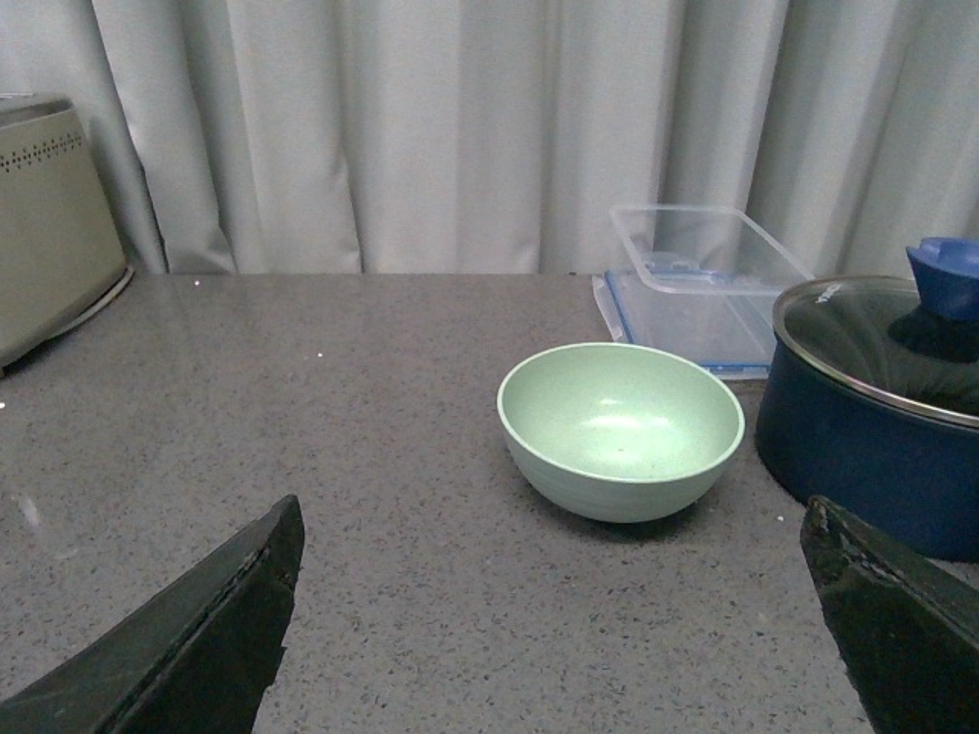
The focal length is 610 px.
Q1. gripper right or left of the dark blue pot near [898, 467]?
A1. Left.

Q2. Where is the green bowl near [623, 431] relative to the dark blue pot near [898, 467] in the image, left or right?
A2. Left.

